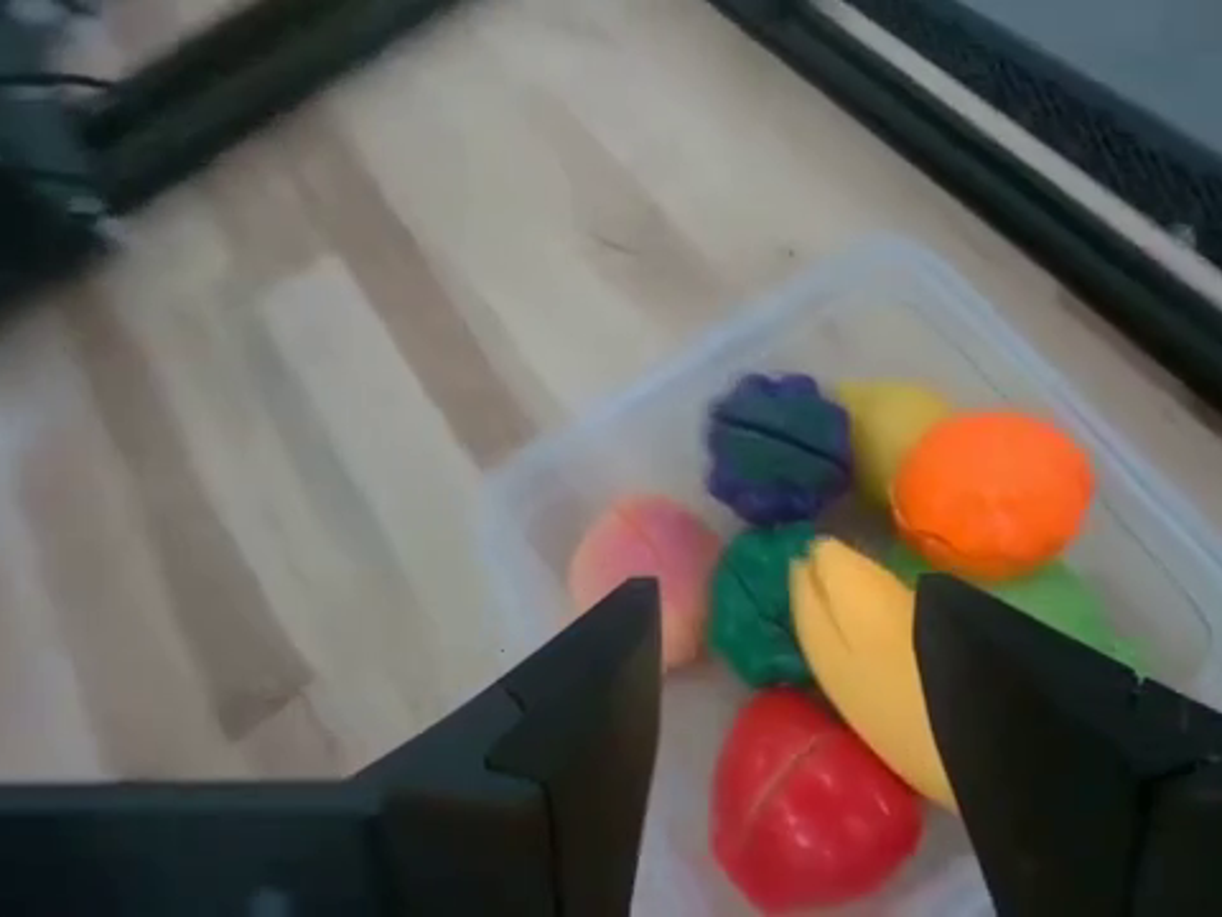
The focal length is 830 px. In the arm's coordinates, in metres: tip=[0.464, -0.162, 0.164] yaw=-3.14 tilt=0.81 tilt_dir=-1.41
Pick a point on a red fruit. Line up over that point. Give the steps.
Red fruit: pixel (818, 813)
Where the gripper would land: (822, 725)
Gap right in the picture ≈ -0.002 m
Gap up in the picture ≈ -0.022 m
Picture right, in the arm's axes = (cos(yaw), sin(yaw)) = (cos(-3.14), sin(-3.14)) = (-1.000, -0.002)
Picture up, in the arm's axes = (-sin(yaw), cos(yaw)) = (0.002, -1.000)
Move = gap right × picture right + gap up × picture up = -0.002 × (-1.000, -0.002) + (-0.022) × (0.002, -1.000) = (0.002, 0.022) m
Target = tip + move = (0.464, -0.162) + (0.002, 0.022) = (0.466, -0.140) m
Length of the move = √(0.002² + 0.022²) = 0.022 m
Already lined up (within 0.02 m)? 0.022 ≥ 0.02, so no
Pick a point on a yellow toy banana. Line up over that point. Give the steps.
Yellow toy banana: pixel (851, 599)
Where the gripper would land: (822, 725)
Gap right in the picture ≈ 0.010 m
Gap up in the picture ≈ 0.027 m
Picture right, in the arm's axes = (cos(yaw), sin(yaw)) = (cos(-3.14), sin(-3.14)) = (-1.000, -0.002)
Picture up, in the arm's axes = (-sin(yaw), cos(yaw)) = (0.002, -1.000)
Move = gap right × picture right + gap up × picture up = 0.010 × (-1.000, -0.002) + 0.027 × (0.002, -1.000) = (-0.010, -0.027) m
Target = tip + move = (0.464, -0.162) + (-0.010, -0.027) = (0.454, -0.189) m
Length of the move = √((-0.010)² + (-0.027)²) = 0.029 m
Already lined up (within 0.02 m)? 0.029 ≥ 0.02, so no
